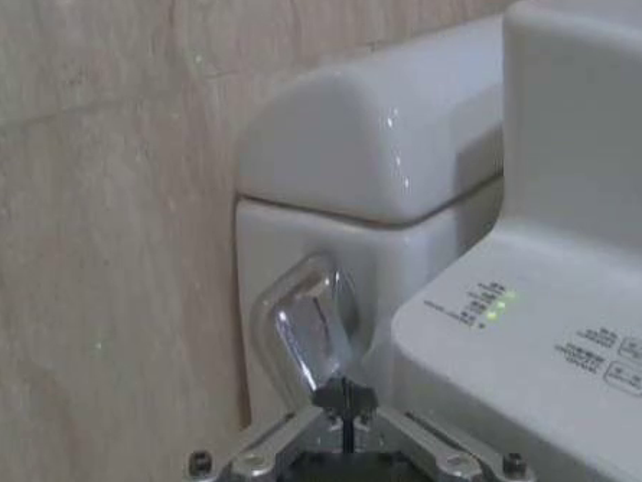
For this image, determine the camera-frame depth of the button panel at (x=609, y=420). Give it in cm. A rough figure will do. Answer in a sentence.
The depth is 16 cm.
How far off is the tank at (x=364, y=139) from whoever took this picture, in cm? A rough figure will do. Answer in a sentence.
That's 26 cm.
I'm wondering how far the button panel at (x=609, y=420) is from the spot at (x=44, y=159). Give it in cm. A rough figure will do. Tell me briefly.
roughly 26 cm
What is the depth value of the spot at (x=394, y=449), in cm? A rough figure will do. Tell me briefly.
Maybe 15 cm.
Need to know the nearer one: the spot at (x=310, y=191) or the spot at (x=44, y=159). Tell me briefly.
The spot at (x=44, y=159), it seems.
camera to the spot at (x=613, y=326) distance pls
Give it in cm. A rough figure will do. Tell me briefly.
Approximately 19 cm.
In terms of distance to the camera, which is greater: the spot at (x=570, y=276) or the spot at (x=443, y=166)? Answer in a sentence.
I think the spot at (x=443, y=166).
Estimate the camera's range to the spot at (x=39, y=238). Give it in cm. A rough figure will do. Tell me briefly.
Maybe 23 cm.
